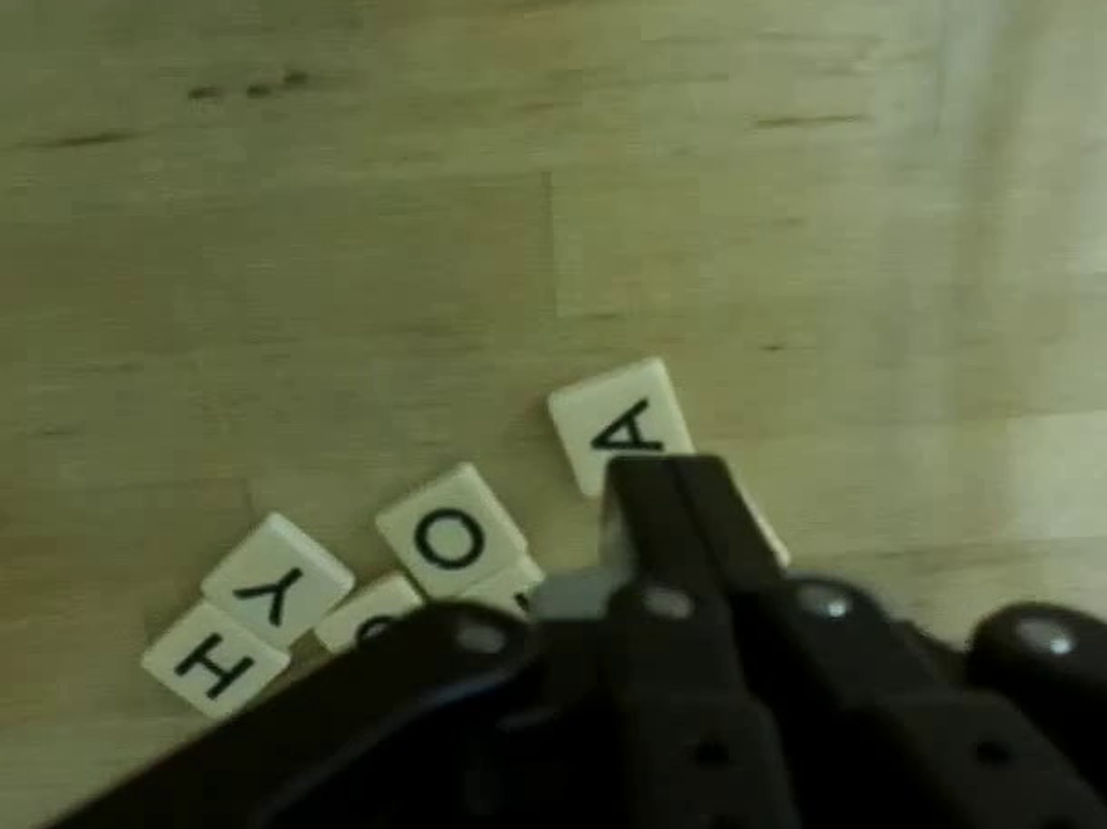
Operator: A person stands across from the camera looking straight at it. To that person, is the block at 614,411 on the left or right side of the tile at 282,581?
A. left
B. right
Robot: A
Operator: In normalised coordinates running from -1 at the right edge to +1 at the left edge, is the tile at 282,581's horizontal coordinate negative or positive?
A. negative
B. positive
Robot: B
